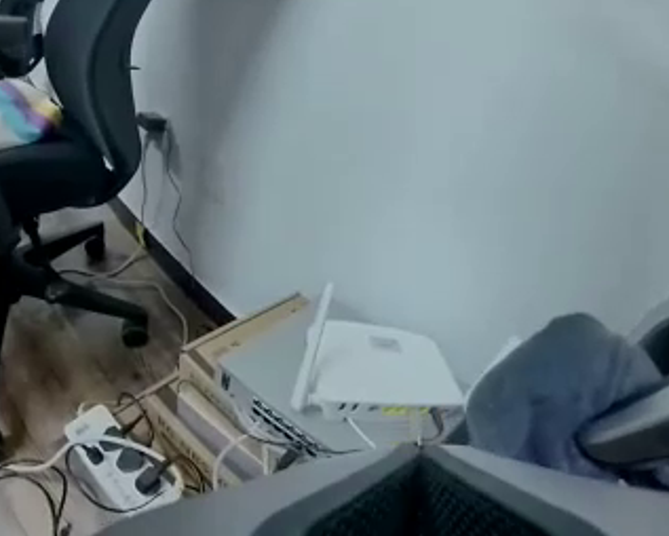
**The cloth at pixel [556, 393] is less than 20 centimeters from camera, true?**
yes

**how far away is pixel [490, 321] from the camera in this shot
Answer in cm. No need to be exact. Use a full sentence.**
From the viewpoint of this photo, pixel [490, 321] is 42 centimeters away.

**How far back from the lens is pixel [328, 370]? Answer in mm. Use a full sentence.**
The estimated depth of pixel [328, 370] from the camera is 315 millimeters.

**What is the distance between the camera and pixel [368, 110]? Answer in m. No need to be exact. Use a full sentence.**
Seen from the camera, pixel [368, 110] lies at a depth of 0.45 meters.

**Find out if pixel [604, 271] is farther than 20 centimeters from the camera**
yes

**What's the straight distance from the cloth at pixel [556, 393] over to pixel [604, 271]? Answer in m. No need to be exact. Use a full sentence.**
The straight-line distance between the cloth at pixel [556, 393] and pixel [604, 271] is 0.30 meters.

